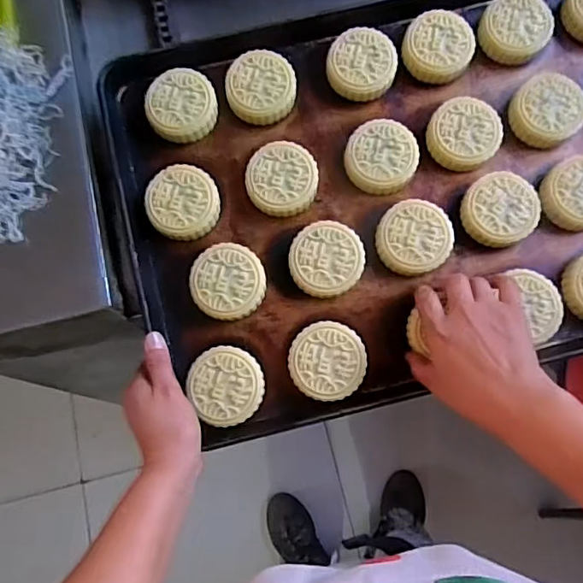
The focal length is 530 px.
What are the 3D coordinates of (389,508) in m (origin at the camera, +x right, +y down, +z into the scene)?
(0.227, 0.503, 1.233)

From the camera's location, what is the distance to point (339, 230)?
50.9cm

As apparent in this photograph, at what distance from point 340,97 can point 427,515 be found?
0.996m

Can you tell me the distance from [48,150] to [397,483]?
105.1 cm

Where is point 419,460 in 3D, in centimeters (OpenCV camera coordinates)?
(30.0, 39.6, 124.5)

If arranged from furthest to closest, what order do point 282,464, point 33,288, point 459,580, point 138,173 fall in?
point 282,464 > point 138,173 > point 33,288 > point 459,580

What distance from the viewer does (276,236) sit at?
0.536 m

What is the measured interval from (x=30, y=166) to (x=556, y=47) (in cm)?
55.8

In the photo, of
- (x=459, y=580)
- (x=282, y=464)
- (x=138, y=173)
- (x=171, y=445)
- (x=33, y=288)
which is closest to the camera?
(x=459, y=580)

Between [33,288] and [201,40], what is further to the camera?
[201,40]

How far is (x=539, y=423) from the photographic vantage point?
0.374m

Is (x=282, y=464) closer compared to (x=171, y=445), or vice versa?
(x=171, y=445)

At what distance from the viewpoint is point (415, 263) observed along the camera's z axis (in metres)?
0.509

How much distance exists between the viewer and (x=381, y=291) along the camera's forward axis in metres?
0.525

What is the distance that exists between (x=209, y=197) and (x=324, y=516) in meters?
0.972

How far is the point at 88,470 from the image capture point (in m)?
1.341

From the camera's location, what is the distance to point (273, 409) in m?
0.505

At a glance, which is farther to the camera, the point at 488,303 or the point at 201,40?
the point at 201,40

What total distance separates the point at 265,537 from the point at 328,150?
99.0cm

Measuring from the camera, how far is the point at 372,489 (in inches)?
49.36

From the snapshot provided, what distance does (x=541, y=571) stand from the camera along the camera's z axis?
3.554ft

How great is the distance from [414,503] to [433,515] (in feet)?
0.159

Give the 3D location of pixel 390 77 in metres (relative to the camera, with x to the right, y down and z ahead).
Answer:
(0.102, -0.220, 0.546)
